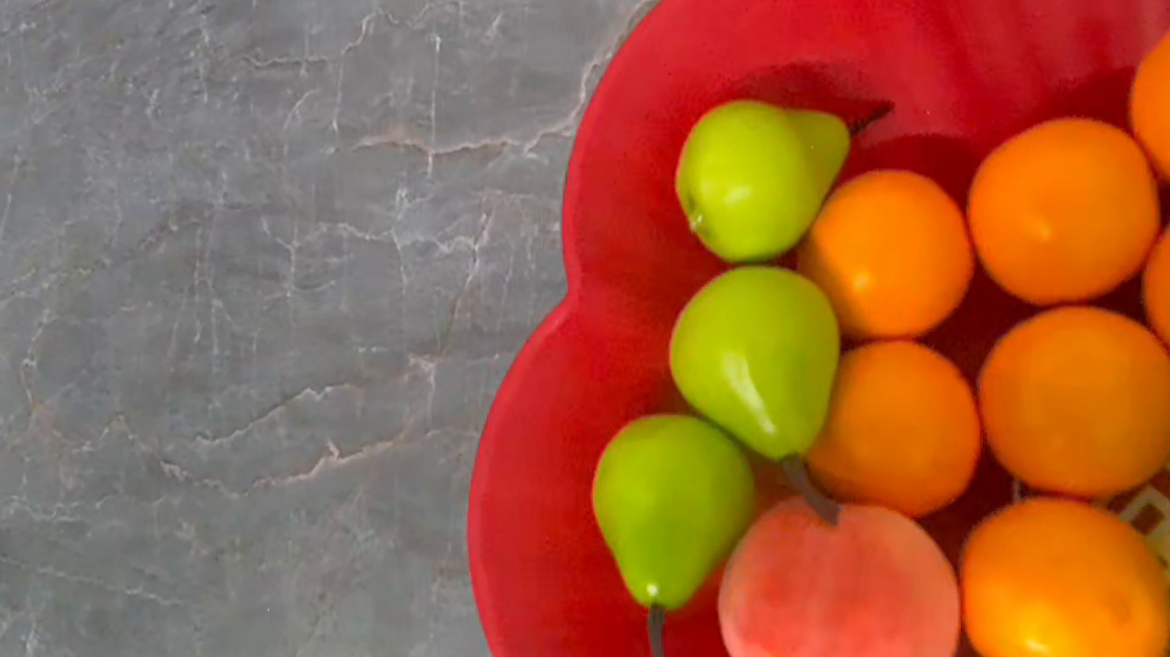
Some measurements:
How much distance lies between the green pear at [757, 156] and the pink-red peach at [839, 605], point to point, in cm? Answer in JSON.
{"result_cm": 7.8}
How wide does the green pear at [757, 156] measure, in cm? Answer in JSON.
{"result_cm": 2.8}
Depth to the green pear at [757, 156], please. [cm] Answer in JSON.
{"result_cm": 17.4}
